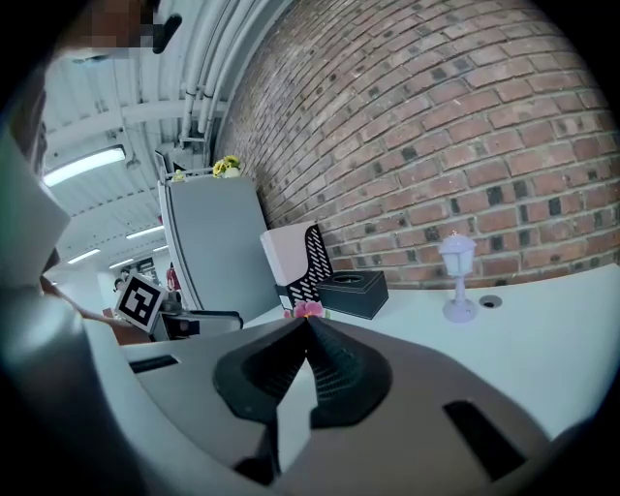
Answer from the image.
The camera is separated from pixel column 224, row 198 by 29 inches.
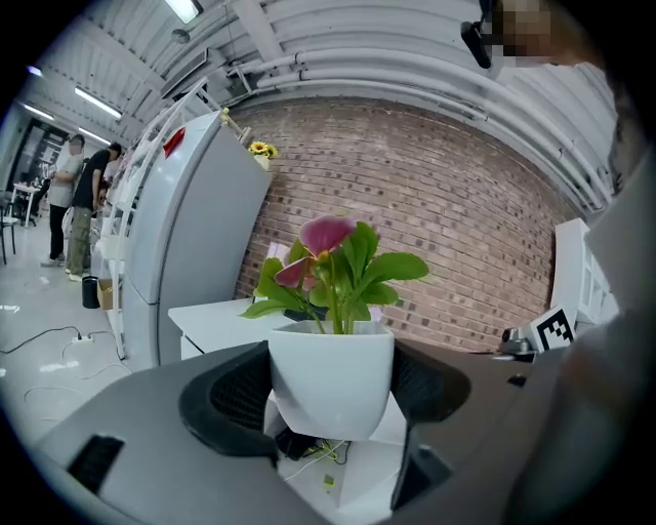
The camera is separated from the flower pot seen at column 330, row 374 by 3 inches.
